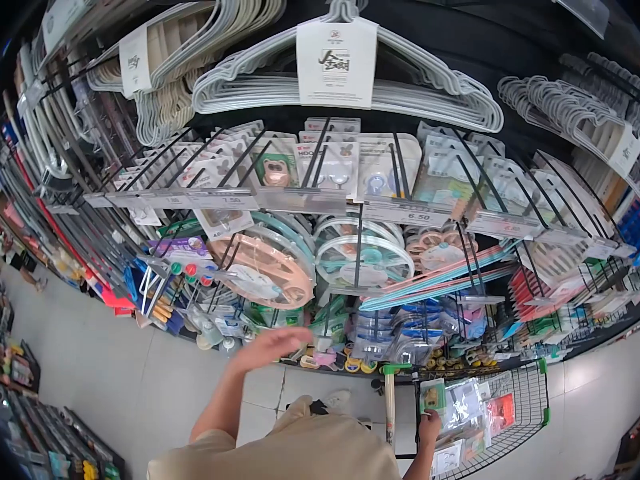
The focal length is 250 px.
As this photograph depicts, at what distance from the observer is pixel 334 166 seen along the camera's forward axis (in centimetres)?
45.4

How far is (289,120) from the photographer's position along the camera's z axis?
0.580 m

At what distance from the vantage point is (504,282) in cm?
96.1

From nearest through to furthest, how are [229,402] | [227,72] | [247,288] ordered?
[227,72]
[229,402]
[247,288]

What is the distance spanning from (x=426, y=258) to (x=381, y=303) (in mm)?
198

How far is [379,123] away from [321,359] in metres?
1.116

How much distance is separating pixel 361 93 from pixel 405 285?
58.8cm

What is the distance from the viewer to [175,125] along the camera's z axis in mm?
383

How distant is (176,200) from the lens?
310mm

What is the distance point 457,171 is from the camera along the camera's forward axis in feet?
1.365

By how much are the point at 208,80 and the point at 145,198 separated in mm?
201

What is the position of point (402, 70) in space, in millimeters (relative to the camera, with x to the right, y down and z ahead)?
(168, -356, 403)

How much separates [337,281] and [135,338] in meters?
1.980

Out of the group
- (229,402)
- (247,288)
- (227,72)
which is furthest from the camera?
(247,288)

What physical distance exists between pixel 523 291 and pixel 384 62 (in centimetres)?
84.2

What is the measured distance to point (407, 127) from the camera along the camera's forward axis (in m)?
0.532

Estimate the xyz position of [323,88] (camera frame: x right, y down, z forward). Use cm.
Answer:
(0.3, -18.5, 26.0)

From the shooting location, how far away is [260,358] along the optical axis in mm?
400

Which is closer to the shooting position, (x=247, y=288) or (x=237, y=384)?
(x=237, y=384)

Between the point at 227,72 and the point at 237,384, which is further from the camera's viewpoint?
the point at 237,384

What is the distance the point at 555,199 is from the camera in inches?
13.24

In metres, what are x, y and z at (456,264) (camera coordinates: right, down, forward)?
(0.430, 0.076, 0.690)
